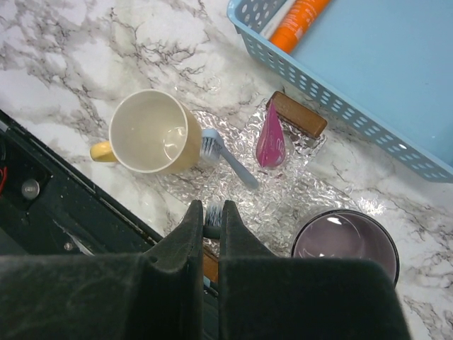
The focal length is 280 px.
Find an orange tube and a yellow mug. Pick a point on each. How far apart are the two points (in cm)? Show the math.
Orange tube: at (304, 10), depth ~ 31.7 cm
Yellow mug: at (154, 134), depth ~ 33.0 cm
Offset across the image ~ 22.5 cm
Depth offset = 33.0 - 31.7 = 1.3 cm
Total distance = sqrt(offset across the image**2 + depth offset**2) = sqrt(22.5**2 + 1.3**2) = 22.5 cm
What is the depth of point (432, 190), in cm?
30.7
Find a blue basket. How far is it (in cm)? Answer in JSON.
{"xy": [373, 59], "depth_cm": 32.4}
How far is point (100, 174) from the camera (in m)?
0.386
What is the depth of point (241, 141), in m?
0.349
